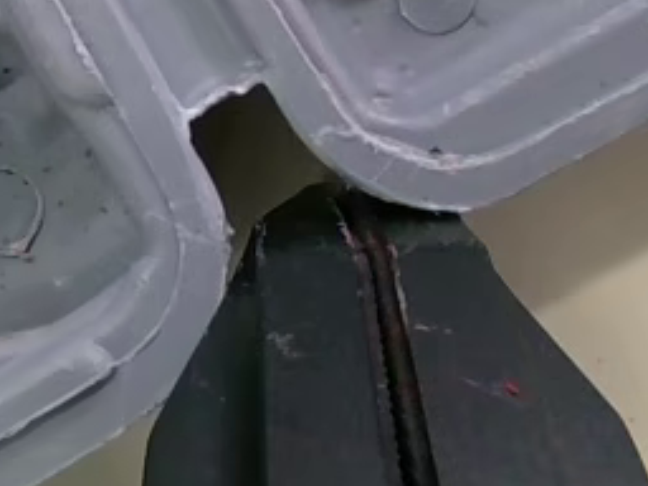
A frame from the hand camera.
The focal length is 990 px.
**Question:** Say the depth of the surface at column 408, row 140. Answer in centimeters. Roughly is fine. Use a full sentence.
**Answer:** The surface at column 408, row 140 is at a depth of 8 centimeters.

**Question:** How far is the surface at column 408, row 140 to the surface at column 165, row 413 (centimeters)? Roughly is fine. Use a full sentence.
**Answer:** The distance from the surface at column 408, row 140 to the surface at column 165, row 413 is 3 centimeters.

**Question:** Which is farther out, the surface at column 317, row 368 or the surface at column 563, row 315? Use a full sentence.
**Answer:** Of the surface at column 317, row 368 and the surface at column 563, row 315, the one sitting further away is the surface at column 563, row 315.

**Question:** How far away does the surface at column 522, row 110 sit from the point where this was shot (centimeters)? Roughly is fine. Use a full sentence.
**Answer:** In this image, the depth of the surface at column 522, row 110 is roughly 8 centimeters.

**Question:** How far away does the surface at column 259, row 59 sit from the point where this was shot (centimeters)? Roughly is fine. Use a full sentence.
**Answer:** From the viewpoint of this photo, the surface at column 259, row 59 is 8 centimeters away.

**Question:** In this image, is the surface at column 165, row 413 over 14 centimeters away from the camera? Write 1 for yes and 0 for no.
**Answer:** 0

**Question:** is the camera less than 6 centimeters away from the surface at column 631, row 29
Write 1 for yes and 0 for no.
**Answer:** 0

